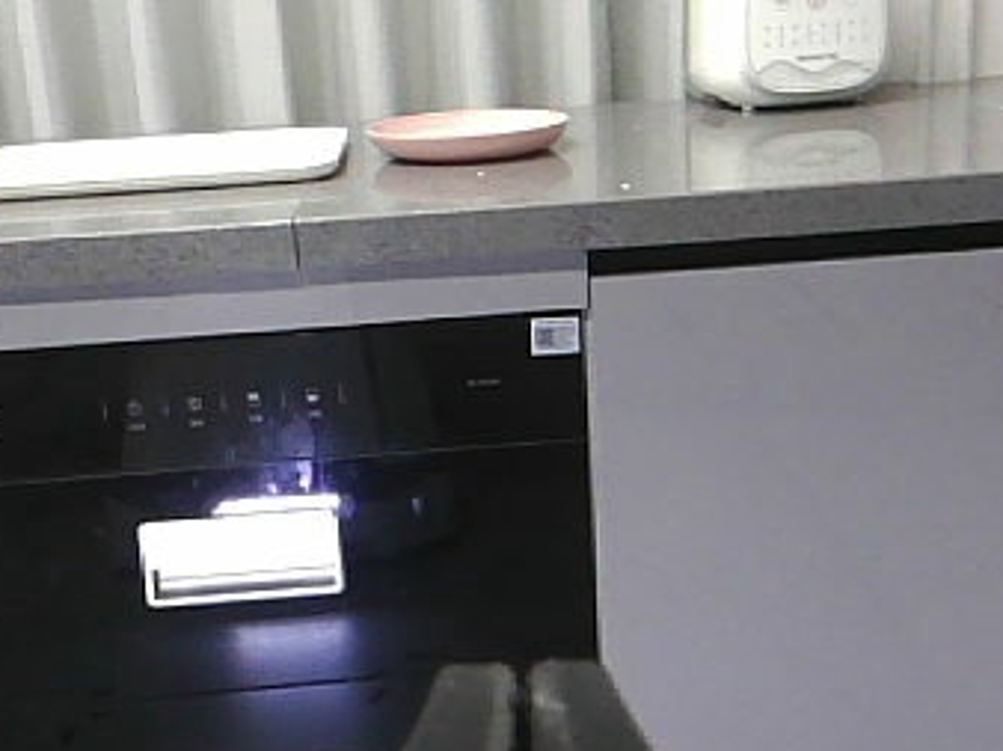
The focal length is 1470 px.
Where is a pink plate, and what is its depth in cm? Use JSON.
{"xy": [508, 132], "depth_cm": 135.3}
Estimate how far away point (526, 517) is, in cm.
124.4
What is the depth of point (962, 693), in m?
1.321
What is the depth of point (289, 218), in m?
1.159
